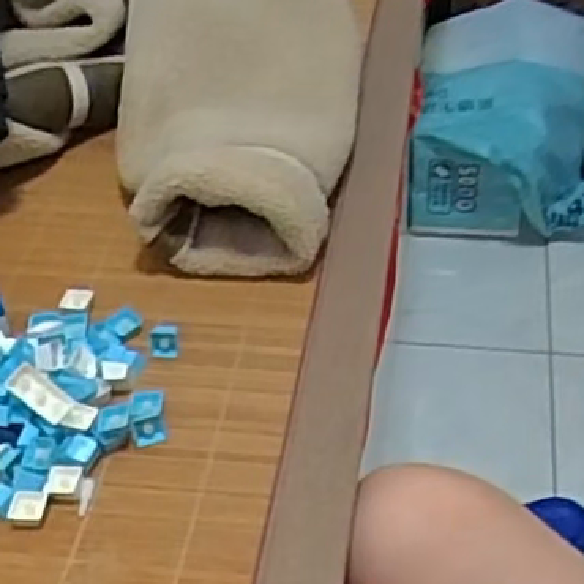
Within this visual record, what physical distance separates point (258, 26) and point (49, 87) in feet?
0.601

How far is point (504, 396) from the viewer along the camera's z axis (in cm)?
120.0

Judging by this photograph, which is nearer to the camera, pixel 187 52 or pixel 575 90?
pixel 187 52

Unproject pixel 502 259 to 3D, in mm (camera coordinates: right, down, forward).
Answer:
(313, -48, 1412)

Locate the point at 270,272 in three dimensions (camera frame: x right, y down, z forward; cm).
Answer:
(-1.4, -1.3, 66.4)

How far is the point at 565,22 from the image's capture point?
1517mm

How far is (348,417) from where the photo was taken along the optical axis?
578 millimetres

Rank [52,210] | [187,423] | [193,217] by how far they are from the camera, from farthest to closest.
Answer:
1. [52,210]
2. [193,217]
3. [187,423]

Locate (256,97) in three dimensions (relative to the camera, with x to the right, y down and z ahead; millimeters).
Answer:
(-27, -154, 780)

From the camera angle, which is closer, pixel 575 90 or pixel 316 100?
pixel 316 100

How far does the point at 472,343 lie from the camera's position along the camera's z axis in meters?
1.264

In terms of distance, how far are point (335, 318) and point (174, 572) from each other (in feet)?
0.669

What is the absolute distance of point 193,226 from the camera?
65.8 cm

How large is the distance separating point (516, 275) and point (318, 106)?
695mm

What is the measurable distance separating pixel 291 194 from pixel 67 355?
0.176 m

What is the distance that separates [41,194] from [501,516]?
43.0cm

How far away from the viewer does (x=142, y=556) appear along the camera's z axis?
0.509m

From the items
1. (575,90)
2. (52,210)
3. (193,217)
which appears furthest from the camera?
(575,90)

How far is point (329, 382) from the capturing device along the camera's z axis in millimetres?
593

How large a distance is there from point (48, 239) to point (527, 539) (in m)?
0.403

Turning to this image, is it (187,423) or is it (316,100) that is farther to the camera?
(316,100)

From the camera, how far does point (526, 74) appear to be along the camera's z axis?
4.692 feet

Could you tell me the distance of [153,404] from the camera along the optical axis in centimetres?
58.4
